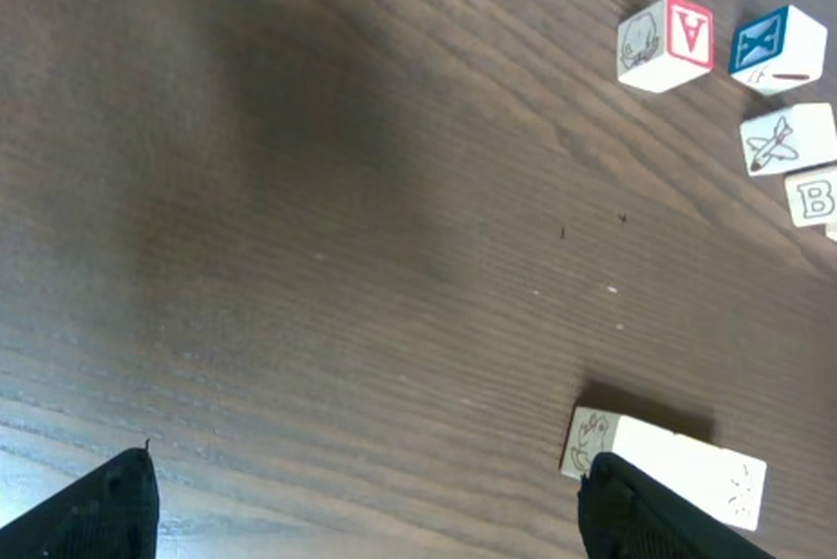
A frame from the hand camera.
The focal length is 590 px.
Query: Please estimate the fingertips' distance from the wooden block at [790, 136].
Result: ~12.4 in
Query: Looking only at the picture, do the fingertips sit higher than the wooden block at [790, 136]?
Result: no
